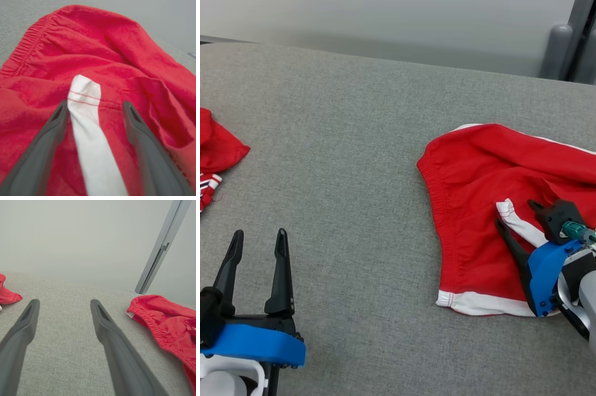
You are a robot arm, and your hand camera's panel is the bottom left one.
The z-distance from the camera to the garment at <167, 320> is 0.294 metres.
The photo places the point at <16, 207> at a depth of 0.537 metres.
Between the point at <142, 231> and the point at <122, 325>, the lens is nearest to the point at <122, 325>.
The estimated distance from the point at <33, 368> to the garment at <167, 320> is 0.258 metres.
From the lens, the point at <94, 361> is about 0.202 metres away.
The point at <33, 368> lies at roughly 0.166 metres from the camera.
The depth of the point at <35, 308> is 0.087 metres.
